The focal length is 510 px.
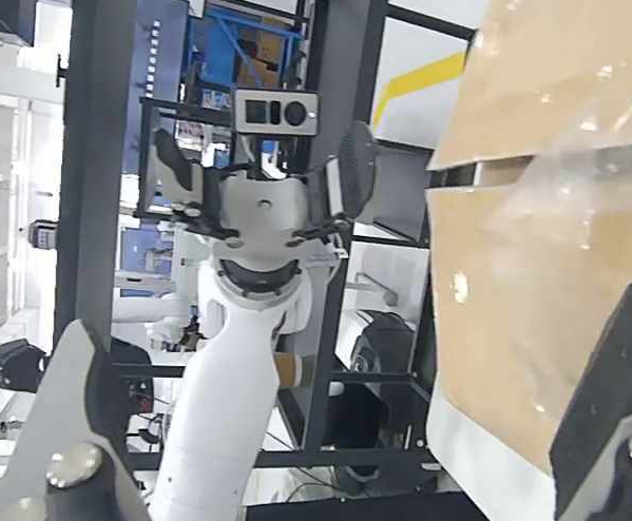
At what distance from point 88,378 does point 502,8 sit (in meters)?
0.259

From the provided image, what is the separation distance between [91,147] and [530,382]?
0.589m

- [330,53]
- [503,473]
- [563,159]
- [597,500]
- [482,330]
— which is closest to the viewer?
[597,500]

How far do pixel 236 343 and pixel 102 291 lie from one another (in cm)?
43.6

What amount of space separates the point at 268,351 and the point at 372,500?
0.707 m

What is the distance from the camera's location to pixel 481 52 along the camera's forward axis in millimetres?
267

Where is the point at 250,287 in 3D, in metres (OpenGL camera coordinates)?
(-0.054, -0.028, -0.416)

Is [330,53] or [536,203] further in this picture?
[330,53]

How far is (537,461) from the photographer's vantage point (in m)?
0.206

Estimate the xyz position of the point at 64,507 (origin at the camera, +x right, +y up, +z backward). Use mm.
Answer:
(-36, -36, -75)

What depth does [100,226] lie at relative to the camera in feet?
2.400

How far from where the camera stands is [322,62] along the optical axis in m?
0.898

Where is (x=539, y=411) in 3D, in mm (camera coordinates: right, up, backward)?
(94, -67, -206)

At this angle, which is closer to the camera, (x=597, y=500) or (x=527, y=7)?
(x=597, y=500)

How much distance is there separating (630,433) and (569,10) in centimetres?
20.0

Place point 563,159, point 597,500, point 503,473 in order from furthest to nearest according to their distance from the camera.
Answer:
point 503,473
point 563,159
point 597,500

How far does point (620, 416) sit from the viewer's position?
74mm

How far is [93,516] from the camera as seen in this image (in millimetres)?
74

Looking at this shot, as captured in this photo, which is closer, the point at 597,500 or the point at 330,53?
the point at 597,500

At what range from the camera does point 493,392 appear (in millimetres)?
239

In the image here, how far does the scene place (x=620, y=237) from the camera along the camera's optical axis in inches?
6.42

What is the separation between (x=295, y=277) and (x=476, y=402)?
0.208m

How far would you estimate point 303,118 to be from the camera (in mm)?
395
